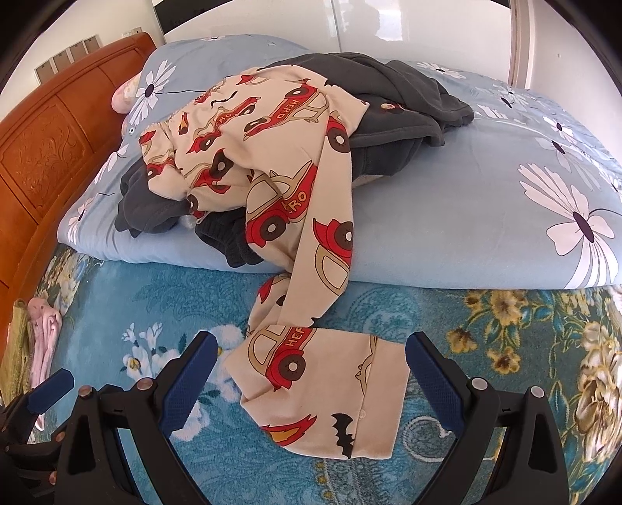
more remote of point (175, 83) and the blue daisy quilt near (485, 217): point (175, 83)
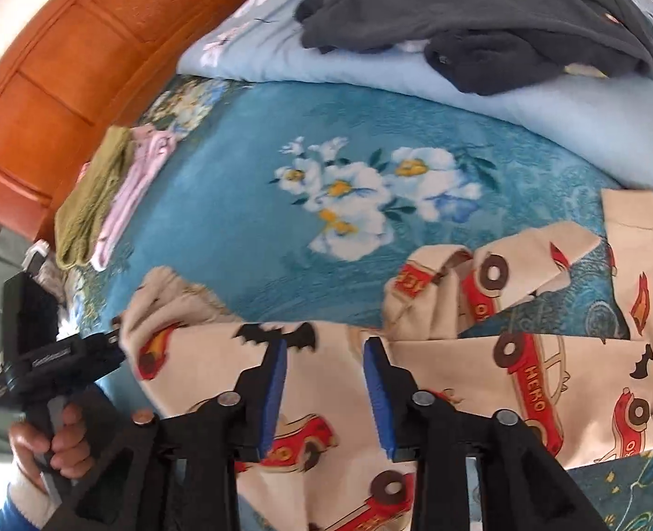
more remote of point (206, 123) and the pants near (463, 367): point (206, 123)
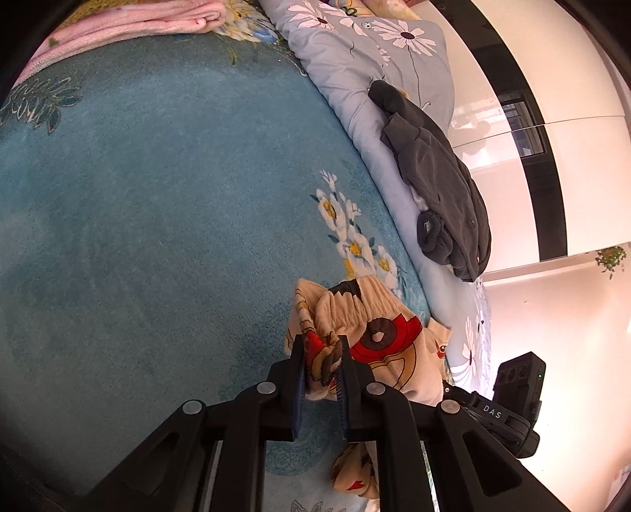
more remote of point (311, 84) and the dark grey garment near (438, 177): the dark grey garment near (438, 177)
